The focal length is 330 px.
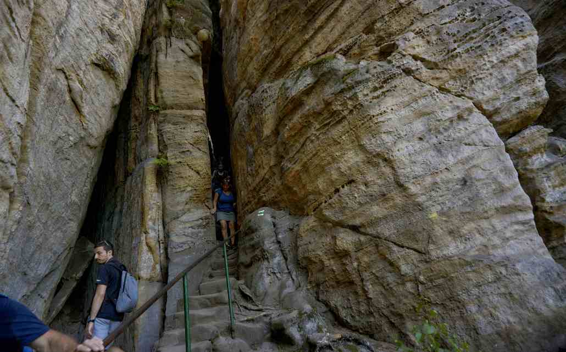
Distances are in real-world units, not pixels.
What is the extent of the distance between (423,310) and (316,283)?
1477 millimetres

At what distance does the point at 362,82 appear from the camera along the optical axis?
4.65 metres

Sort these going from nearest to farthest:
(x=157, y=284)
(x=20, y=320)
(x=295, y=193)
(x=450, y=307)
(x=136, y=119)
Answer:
(x=20, y=320)
(x=450, y=307)
(x=295, y=193)
(x=157, y=284)
(x=136, y=119)

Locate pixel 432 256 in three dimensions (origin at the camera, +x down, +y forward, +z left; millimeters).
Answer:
(937, 3830, -1749)

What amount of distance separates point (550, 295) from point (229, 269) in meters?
4.93

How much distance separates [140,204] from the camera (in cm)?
734

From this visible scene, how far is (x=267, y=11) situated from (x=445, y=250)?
630 centimetres

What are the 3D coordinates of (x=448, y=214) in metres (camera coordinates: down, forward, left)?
(0.47, 3.93, -1.98)

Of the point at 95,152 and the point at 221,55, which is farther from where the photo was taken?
the point at 221,55

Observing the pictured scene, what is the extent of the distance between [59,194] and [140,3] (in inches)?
232

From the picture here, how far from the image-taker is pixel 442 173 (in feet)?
13.4

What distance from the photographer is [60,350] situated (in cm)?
178

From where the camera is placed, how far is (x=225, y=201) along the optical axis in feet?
25.2

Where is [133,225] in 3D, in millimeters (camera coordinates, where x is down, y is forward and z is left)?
(1115, 7309, 3338)

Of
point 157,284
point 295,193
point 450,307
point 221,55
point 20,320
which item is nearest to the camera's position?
point 20,320

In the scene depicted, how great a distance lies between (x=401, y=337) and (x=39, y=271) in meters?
6.16

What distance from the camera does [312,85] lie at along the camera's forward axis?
16.9 feet

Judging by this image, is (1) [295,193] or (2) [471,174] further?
(1) [295,193]

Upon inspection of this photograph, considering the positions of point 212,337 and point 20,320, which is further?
point 212,337

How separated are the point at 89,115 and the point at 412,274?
22.0 feet

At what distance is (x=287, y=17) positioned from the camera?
690 centimetres

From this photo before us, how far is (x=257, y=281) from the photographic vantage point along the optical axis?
205 inches

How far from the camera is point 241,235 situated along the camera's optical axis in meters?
6.40
